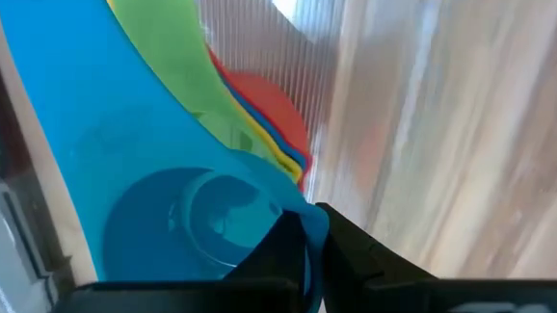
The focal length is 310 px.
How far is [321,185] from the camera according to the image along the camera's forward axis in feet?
0.656

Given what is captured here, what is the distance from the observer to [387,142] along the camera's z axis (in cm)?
17.9

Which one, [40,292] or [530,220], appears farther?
[40,292]

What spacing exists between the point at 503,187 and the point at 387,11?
0.389 feet

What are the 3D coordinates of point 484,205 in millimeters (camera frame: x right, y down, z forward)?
(122, 29, 183)

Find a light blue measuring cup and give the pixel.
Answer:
[190,219]

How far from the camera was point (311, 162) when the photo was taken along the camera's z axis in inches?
7.63

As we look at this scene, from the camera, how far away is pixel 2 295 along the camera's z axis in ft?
0.979

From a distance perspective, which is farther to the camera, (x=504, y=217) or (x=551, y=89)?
(x=504, y=217)

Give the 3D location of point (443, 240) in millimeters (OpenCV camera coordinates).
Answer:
(107, 54, 199)

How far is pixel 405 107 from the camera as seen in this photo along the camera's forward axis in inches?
6.63

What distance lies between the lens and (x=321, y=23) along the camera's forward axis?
0.524 feet

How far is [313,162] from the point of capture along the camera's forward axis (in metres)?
0.194

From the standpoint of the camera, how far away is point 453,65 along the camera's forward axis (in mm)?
155

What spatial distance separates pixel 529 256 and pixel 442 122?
4.26 inches

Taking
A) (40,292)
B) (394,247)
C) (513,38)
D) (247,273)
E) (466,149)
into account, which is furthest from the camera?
(40,292)

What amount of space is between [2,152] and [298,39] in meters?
0.228

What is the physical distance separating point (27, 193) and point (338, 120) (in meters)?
0.250
